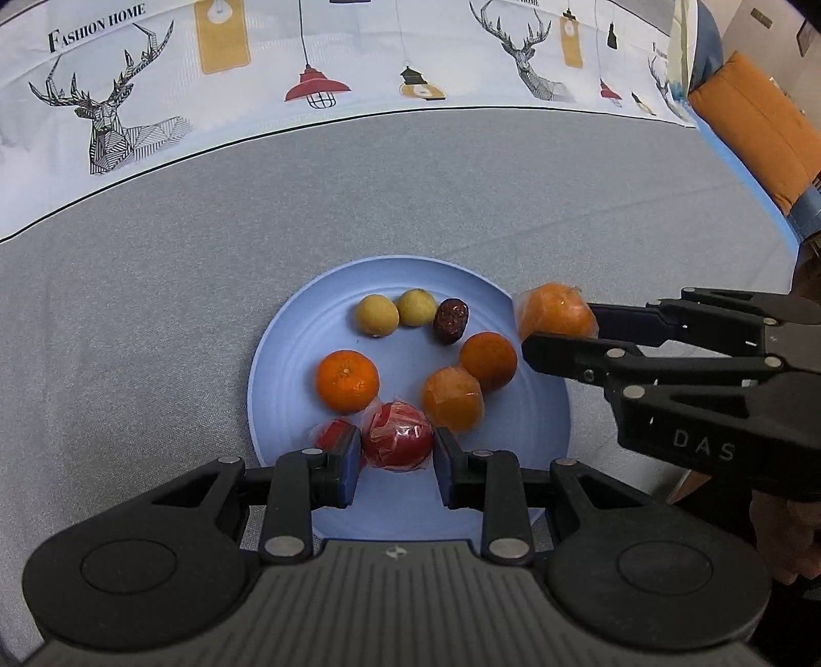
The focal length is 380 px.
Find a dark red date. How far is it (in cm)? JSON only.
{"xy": [450, 320], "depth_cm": 25.3}
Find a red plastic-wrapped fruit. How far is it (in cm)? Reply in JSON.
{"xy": [397, 436], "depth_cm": 14.5}
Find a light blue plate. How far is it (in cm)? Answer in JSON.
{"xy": [288, 359], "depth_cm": 22.7}
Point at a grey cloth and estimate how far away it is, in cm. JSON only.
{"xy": [153, 307], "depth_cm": 23.6}
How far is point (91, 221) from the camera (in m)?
0.26
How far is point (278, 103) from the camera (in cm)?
36.0
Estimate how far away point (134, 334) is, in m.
0.22
